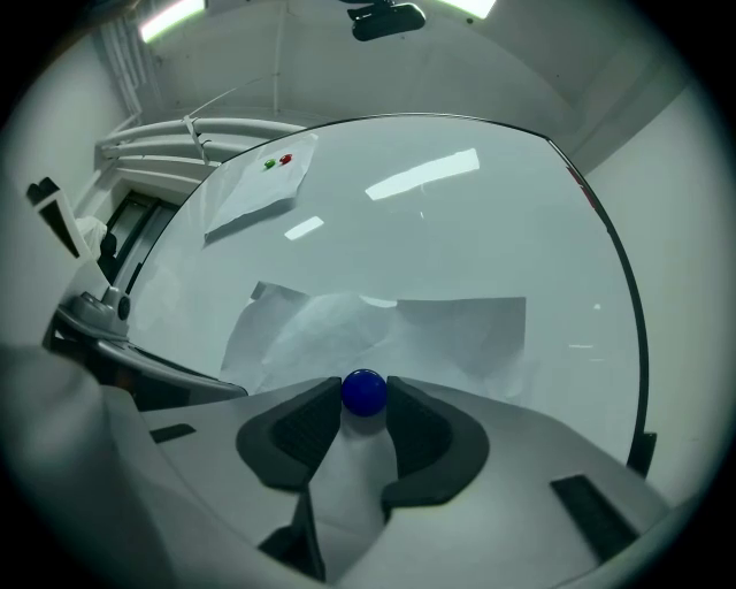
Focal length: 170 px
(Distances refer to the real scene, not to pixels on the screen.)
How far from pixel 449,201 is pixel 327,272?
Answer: 14.2 centimetres
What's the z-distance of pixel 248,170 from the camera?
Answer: 35.0 centimetres
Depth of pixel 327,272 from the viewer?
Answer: 14.7 centimetres
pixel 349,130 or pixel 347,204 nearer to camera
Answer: Pixel 347,204
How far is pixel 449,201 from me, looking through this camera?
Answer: 15.9 centimetres
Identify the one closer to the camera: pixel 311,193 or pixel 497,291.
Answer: Pixel 497,291
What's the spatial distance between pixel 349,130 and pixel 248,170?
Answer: 27.8 centimetres
